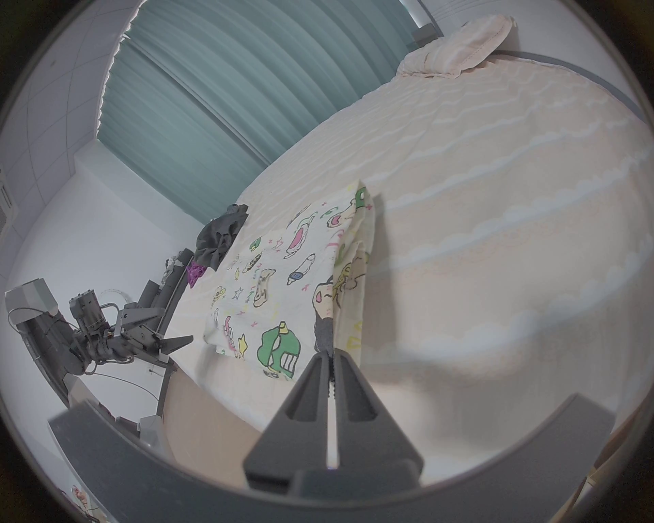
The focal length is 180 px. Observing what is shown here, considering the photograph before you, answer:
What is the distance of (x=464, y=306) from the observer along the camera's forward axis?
91mm

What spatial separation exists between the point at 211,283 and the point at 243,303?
424 millimetres

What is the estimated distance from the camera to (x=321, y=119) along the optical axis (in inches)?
48.02

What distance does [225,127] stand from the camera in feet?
4.12

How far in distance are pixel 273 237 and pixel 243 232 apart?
0.36 meters

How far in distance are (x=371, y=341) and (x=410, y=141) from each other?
0.976 feet

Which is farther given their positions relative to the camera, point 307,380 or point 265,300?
point 265,300

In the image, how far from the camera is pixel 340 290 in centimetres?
12.4

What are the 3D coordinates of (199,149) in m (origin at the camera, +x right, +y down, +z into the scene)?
(-1.344, -1.194, 1.424)

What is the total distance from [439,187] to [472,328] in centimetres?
14.5

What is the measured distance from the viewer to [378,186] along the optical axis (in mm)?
226

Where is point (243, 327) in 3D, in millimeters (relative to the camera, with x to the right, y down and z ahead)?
(-84, 66, 163)

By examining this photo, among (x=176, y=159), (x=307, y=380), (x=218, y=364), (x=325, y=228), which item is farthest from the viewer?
(x=176, y=159)

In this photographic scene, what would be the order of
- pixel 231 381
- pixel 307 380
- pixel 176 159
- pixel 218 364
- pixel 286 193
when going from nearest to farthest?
pixel 307 380 < pixel 231 381 < pixel 218 364 < pixel 286 193 < pixel 176 159

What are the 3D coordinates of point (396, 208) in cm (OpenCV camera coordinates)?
(7.7, -5.9, 18.2)

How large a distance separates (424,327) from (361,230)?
9.7 centimetres

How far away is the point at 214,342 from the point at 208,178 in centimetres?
222.4

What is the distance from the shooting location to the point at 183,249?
211.9 centimetres

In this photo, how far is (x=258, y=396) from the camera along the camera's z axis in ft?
0.53

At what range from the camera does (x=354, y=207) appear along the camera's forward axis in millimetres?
160

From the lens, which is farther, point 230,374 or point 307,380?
point 230,374

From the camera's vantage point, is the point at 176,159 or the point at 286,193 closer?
the point at 286,193

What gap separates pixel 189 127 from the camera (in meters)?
1.21
